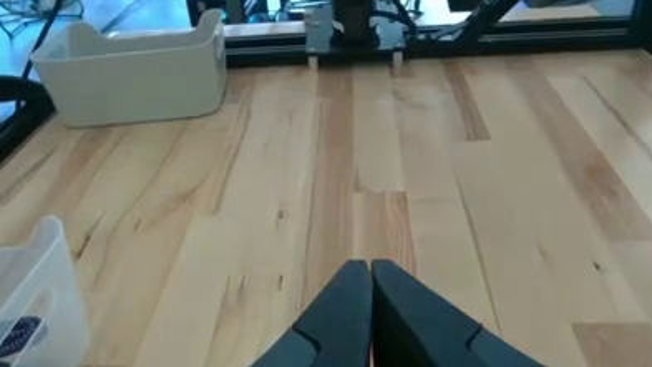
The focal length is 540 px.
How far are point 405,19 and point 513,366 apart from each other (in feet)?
2.256

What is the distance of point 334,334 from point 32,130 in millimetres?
635

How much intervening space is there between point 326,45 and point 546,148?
317 mm

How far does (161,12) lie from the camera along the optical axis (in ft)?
11.233

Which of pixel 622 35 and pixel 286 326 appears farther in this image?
pixel 622 35

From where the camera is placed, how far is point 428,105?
0.588 m

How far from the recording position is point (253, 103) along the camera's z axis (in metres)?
0.625

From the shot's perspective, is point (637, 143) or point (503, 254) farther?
point (637, 143)

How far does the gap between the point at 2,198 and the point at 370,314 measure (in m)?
0.512

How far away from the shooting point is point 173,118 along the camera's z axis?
600 mm

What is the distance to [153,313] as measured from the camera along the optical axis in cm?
36.0

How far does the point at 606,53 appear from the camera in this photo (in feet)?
2.207

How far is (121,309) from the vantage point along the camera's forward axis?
14.36 inches

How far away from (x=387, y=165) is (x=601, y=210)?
180 millimetres

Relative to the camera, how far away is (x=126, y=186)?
0.494m

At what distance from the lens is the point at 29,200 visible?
48.6cm

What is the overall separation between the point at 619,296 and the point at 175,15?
11.216 ft

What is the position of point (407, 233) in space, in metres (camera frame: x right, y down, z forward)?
(0.062, 0.038, 0.412)

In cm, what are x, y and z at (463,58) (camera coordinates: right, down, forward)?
(17.6, -15.8, 69.0)

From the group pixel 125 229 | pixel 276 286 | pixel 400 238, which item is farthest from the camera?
pixel 125 229

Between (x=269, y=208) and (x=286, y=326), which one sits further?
(x=269, y=208)

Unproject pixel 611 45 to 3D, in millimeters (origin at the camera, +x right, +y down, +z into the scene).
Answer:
(359, -173, 678)

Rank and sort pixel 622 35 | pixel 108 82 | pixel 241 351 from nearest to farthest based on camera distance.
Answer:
pixel 241 351 → pixel 108 82 → pixel 622 35
